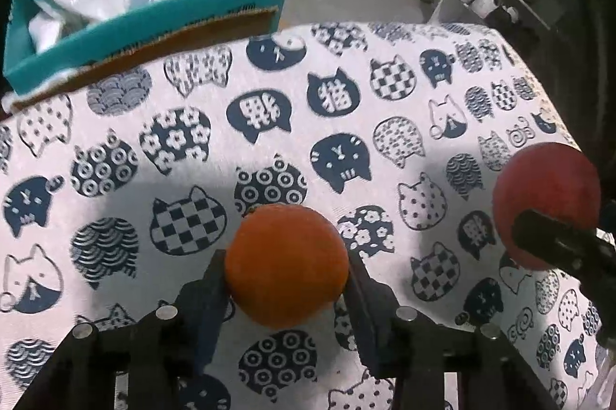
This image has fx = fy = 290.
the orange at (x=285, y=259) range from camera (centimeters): 9.2
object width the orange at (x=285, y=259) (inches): 1.7
